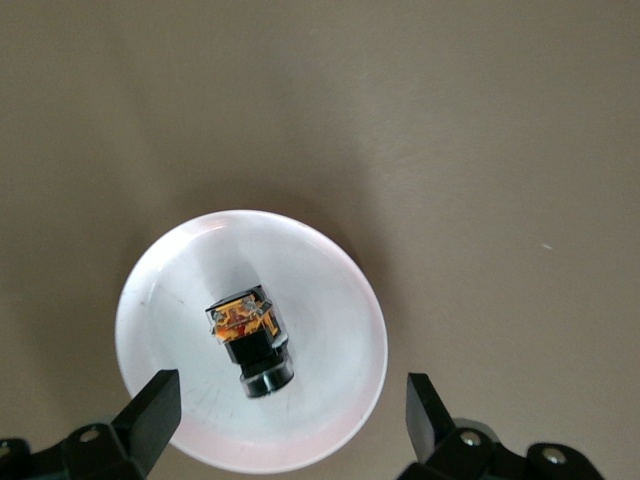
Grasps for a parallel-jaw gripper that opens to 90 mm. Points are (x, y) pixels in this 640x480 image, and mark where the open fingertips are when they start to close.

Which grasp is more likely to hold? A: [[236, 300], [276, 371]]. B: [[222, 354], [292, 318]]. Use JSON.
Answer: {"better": "B", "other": "too_narrow"}

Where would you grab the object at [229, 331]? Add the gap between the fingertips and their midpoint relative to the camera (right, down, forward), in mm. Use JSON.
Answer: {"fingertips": [[221, 351], [293, 318]], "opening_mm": 56, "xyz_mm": [-44, 63, 260]}

